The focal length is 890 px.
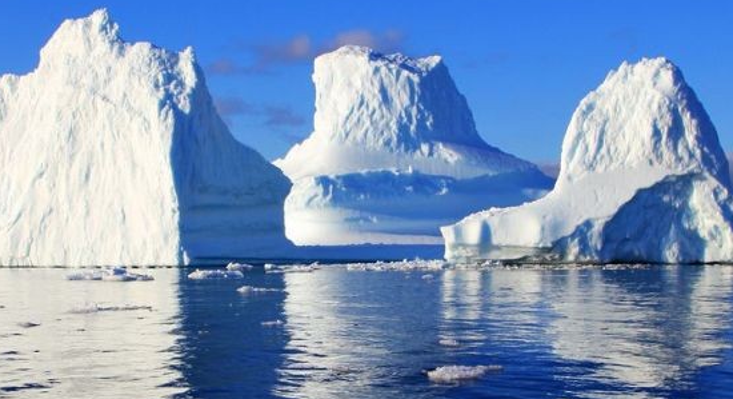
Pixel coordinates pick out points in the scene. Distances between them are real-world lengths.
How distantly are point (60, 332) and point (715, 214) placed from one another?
33.5 m

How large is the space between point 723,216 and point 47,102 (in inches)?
1462

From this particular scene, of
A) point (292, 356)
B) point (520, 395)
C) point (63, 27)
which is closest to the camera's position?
point (520, 395)

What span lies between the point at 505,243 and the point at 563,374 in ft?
108

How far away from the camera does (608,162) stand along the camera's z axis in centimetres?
4409

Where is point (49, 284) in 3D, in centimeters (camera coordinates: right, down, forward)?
(-1183, 318, 3256)

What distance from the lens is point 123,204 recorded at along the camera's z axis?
4730 cm

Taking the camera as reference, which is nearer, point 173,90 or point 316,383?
point 316,383

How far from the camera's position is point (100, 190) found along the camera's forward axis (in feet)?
158

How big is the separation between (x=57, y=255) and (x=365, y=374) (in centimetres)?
4155

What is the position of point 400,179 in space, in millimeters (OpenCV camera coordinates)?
(2848, -1681, 75961)

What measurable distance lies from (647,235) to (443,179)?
35.2m

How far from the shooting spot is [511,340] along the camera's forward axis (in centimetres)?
1468

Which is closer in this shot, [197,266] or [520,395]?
[520,395]

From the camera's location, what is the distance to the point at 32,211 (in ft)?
165

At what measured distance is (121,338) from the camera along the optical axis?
1524cm

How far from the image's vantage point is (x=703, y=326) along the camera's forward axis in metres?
16.8

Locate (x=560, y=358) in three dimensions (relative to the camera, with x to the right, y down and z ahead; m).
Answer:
(2.73, 2.24, 12.74)

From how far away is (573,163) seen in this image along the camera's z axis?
145 feet

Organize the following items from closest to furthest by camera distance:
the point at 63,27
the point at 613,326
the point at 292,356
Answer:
the point at 292,356 → the point at 613,326 → the point at 63,27

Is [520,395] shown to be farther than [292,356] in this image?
No

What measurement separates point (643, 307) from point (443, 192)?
55992 mm

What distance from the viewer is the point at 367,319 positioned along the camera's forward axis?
61.2 ft
